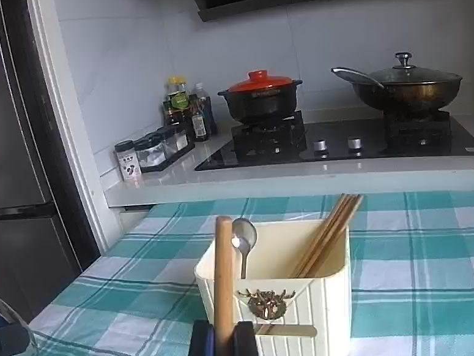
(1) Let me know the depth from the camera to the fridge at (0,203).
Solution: 1167 mm
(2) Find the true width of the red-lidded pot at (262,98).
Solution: 200 mm
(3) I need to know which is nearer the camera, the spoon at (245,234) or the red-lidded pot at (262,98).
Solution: The spoon
